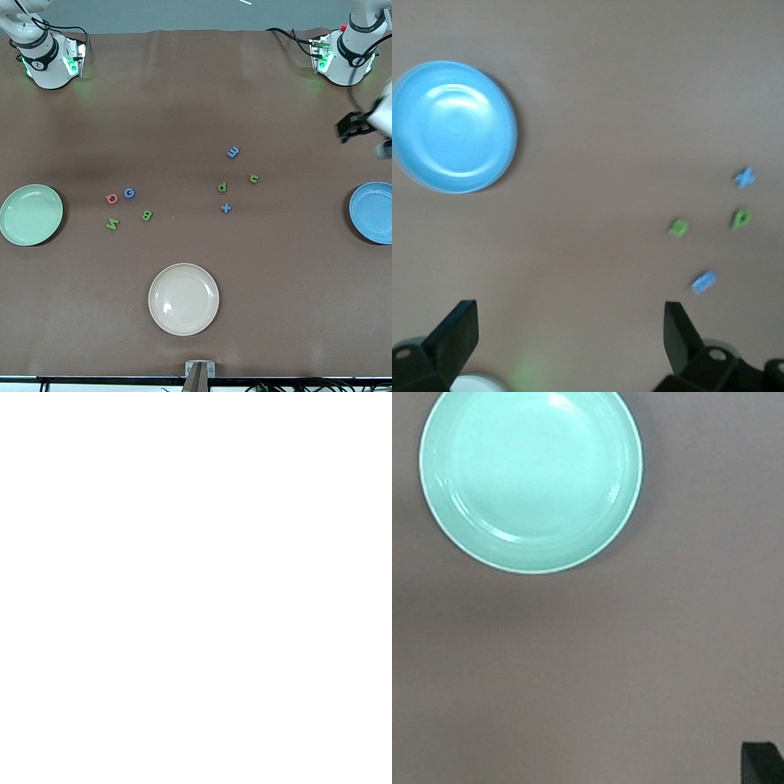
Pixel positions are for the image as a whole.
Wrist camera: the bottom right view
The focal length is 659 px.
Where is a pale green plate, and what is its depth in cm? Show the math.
Location: (532, 464)
Edges: (420, 463), (643, 463)
Apparent size = 643 - 420 = 223 px
Physical size ≈ 19.9 cm
Distance from the camera = focal length · physical size / apparent size = 659 · 19.9 / 223 = 58.8 cm
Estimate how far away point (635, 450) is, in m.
0.58
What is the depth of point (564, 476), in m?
0.61
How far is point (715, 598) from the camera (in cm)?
62.7
